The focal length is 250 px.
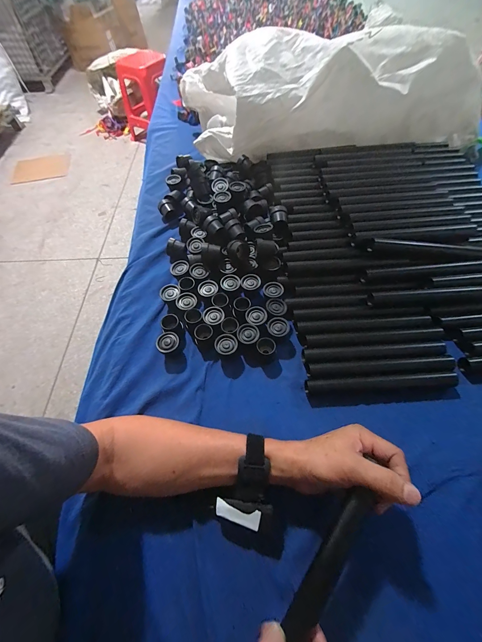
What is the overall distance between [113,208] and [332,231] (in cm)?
186.0

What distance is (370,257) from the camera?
46.4 centimetres

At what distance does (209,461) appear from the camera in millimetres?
286

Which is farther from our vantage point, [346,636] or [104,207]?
[104,207]

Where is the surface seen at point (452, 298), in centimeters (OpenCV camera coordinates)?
(36.8, -3.6, 43.9)

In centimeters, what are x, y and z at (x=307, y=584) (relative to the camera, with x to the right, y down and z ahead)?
(6.5, 25.8, 23.2)

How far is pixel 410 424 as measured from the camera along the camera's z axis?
0.356 m

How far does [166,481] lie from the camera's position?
0.915 ft

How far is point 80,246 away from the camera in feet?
5.430

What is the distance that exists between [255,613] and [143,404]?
272 mm

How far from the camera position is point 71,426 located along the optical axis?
250 millimetres

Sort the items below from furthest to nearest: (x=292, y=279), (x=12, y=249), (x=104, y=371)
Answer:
(x=12, y=249) > (x=292, y=279) > (x=104, y=371)

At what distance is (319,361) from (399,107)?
25.25 inches

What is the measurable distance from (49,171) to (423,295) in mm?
2775

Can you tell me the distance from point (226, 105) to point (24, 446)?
94.6 cm

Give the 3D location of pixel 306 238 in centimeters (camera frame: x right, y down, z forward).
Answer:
(12.6, -15.7, 49.7)

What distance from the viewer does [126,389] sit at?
1.275 feet

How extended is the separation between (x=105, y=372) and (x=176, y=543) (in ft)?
0.862

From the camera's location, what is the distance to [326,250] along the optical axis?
0.485 m

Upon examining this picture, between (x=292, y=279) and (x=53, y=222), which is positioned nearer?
(x=292, y=279)

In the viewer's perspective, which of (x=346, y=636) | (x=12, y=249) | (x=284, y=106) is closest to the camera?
(x=346, y=636)

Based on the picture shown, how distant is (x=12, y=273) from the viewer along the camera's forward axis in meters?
1.544

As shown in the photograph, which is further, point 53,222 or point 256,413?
point 53,222
